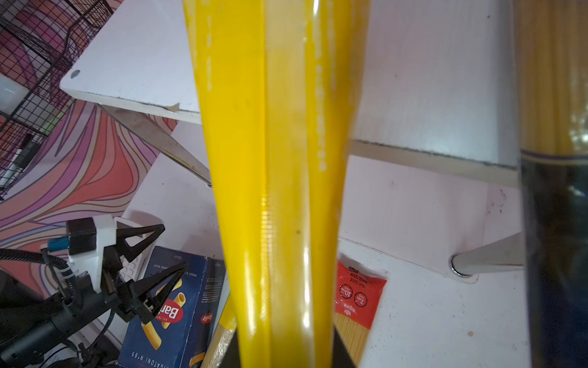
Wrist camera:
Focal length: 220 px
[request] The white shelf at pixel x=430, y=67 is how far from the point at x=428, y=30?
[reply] I get 28 millimeters.
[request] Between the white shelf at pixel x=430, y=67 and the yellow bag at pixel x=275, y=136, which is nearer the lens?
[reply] Looks like the yellow bag.
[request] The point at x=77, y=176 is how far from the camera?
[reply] Close to 537 millimeters.
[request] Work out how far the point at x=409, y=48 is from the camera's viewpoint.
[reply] 135 millimeters from the camera.
